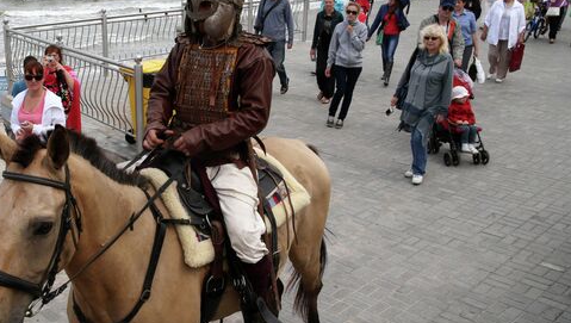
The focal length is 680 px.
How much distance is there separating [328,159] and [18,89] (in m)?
4.40

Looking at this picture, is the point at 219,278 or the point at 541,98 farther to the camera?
the point at 541,98

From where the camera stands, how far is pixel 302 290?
18.0 feet

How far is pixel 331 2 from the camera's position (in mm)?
12877

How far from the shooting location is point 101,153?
348cm

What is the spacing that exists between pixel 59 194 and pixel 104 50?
1085 cm

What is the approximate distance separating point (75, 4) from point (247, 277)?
37.8m

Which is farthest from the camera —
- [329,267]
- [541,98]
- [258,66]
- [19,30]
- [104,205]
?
[541,98]

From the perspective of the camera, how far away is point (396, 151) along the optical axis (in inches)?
415

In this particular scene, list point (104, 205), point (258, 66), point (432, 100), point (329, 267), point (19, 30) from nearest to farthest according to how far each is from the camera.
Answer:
point (104, 205), point (258, 66), point (329, 267), point (432, 100), point (19, 30)

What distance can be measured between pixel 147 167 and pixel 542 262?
4821mm

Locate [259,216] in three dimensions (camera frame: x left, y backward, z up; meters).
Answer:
(0.16, -4.12, -0.33)

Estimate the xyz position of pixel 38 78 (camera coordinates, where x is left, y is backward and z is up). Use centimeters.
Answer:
(256, -704, 87)

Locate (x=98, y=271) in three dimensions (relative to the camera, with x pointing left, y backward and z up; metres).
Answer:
(0.93, -3.38, -0.55)

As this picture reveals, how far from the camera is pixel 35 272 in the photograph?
2837 millimetres

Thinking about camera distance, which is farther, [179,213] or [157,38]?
[157,38]

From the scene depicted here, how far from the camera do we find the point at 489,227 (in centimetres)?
798

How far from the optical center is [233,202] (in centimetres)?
400

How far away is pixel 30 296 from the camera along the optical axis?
9.30 feet

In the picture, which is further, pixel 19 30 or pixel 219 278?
pixel 19 30

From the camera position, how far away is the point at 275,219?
441 cm

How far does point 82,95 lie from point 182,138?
7732 mm

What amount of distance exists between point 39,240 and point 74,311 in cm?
98
